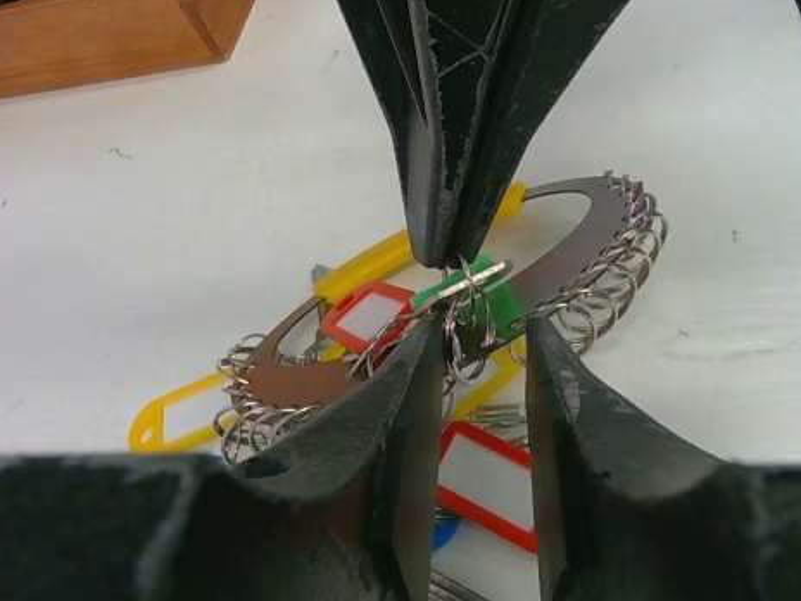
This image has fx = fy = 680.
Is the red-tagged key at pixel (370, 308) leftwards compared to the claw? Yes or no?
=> Yes.
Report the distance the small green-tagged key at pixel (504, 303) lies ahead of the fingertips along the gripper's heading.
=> 1.2 centimeters.
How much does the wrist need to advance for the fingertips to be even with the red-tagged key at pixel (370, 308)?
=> 2.9 centimeters.
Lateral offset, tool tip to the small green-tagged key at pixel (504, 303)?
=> 0.5 centimeters to the right.
